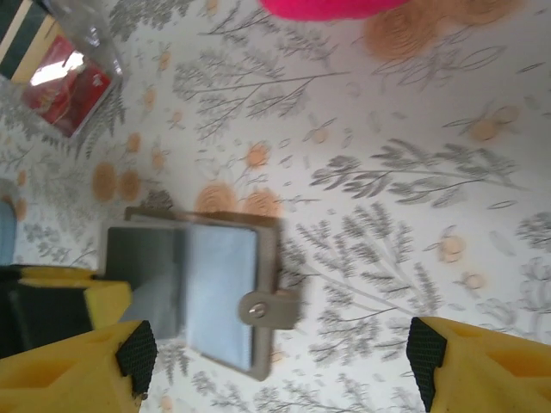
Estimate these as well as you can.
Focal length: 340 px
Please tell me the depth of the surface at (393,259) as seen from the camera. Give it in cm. about 18.7 centimeters
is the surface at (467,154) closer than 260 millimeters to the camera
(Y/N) Y
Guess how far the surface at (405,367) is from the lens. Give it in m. about 0.182 meters
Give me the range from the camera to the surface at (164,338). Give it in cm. about 25.2 centimeters
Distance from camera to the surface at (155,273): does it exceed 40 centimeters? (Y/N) N
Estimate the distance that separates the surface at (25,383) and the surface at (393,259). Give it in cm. about 16.7 centimeters
